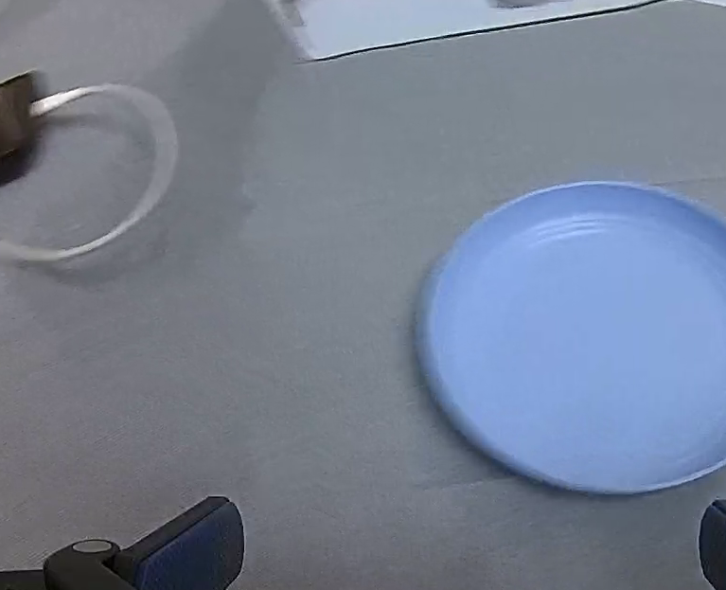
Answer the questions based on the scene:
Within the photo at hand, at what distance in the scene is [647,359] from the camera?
13.69 inches

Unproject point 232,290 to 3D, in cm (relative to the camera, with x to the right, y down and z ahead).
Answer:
(-7.4, -0.3, 39.5)

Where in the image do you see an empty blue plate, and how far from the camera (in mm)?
(607, 338), 361 mm

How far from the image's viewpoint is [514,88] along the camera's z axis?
51.4 centimetres

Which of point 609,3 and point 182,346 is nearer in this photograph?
point 182,346

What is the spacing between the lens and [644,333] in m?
0.36

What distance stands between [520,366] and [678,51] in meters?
0.33

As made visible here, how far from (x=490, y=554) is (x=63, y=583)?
0.849ft

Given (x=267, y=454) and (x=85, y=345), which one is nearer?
(x=85, y=345)

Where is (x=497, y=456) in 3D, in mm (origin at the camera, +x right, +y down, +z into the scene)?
(63, 77, 324)

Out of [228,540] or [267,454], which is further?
[267,454]

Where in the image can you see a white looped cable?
(166, 151)

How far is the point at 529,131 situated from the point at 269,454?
0.29m

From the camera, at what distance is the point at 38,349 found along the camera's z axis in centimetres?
28.5

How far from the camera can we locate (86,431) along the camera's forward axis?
0.921 ft

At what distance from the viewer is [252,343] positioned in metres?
0.38

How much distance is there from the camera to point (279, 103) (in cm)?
52.3

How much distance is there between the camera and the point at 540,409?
1.125 ft

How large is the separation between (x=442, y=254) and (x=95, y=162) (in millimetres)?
208
